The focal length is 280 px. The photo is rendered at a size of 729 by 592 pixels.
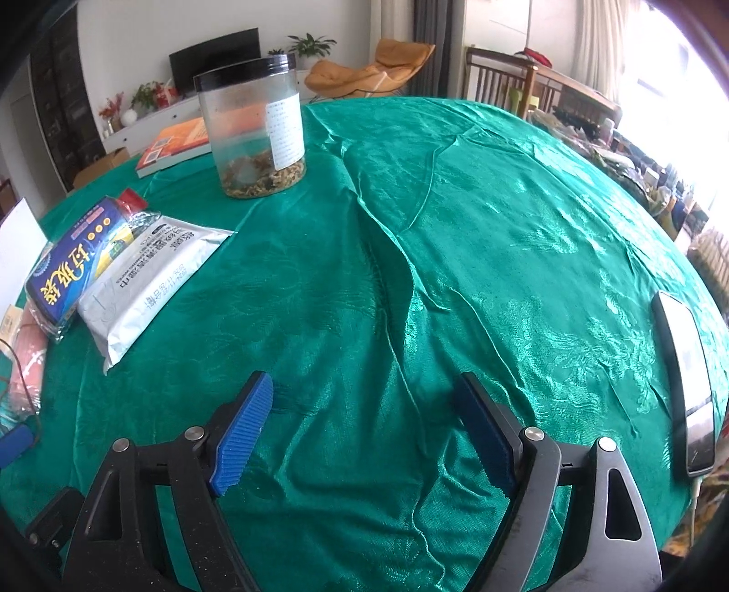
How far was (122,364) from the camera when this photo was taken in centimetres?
11.8

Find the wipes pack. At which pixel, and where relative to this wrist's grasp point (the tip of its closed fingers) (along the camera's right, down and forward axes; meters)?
(141,283), offset (-0.135, -0.048, 0.003)

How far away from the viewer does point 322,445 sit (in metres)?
0.100

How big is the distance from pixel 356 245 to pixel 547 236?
0.150 m

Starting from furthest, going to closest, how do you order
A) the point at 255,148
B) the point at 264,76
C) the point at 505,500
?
the point at 255,148 > the point at 264,76 > the point at 505,500

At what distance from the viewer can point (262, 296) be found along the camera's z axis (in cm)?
14.6

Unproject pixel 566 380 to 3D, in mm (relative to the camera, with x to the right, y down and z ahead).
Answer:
(104, 40, 110)

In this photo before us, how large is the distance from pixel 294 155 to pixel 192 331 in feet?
0.520

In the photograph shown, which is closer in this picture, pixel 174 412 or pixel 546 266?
pixel 174 412

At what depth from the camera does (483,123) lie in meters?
0.365

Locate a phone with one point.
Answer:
[687,382]

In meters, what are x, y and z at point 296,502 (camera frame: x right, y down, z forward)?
(-0.024, 0.076, 0.085)

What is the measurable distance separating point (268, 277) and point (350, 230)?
0.060 metres

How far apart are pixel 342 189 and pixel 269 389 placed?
0.160 m

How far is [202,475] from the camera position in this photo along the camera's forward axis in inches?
2.11

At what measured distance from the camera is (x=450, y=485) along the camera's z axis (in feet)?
0.286

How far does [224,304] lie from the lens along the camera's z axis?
14.3 cm

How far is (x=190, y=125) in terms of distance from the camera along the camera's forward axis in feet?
1.077
